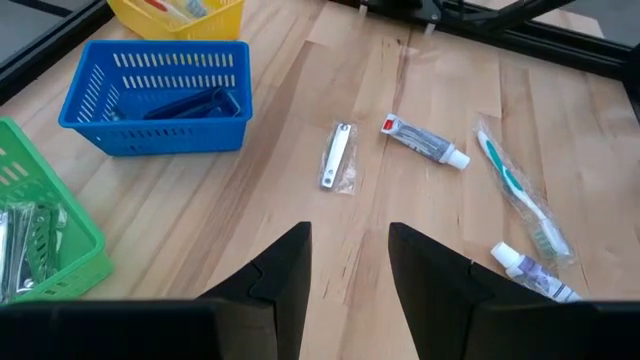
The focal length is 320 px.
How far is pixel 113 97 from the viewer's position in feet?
1.080

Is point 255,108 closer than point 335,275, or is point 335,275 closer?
point 335,275

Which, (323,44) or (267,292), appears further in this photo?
(323,44)

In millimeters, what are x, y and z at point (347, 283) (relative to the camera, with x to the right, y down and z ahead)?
(21, 84, 270)

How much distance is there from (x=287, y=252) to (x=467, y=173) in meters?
0.317

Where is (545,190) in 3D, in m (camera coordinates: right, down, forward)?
(0.243, 0.008, 0.351)

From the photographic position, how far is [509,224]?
0.320 m

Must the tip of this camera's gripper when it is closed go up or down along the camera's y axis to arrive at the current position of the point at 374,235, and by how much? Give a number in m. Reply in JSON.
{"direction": "down", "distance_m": 0.029}

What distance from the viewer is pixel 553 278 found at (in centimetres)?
26.9

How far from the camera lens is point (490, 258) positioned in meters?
0.298

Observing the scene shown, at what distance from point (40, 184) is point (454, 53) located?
1.685 ft

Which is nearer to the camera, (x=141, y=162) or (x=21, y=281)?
(x=21, y=281)

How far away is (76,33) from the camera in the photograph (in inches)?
14.92

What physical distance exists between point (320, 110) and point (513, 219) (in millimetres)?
235

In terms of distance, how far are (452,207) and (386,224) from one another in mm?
74

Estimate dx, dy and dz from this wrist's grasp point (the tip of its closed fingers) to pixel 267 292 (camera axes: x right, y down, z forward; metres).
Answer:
(-0.021, 0.002, -0.047)

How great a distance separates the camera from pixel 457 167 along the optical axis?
0.344 metres

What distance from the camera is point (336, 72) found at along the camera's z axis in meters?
0.415

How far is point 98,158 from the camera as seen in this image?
0.305 m

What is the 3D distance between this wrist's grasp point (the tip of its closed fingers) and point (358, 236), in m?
0.188

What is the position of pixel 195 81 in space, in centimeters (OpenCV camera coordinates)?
(-14.0, -11.2, 35.5)

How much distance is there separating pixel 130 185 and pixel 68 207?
0.060 metres

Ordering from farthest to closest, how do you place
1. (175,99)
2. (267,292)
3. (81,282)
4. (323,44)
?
(323,44), (175,99), (81,282), (267,292)

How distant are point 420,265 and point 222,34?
401mm

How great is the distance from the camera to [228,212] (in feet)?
0.956

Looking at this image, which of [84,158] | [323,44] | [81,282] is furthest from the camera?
[323,44]

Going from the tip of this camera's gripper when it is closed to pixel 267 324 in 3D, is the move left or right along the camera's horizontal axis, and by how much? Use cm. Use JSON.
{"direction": "left", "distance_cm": 2.0}
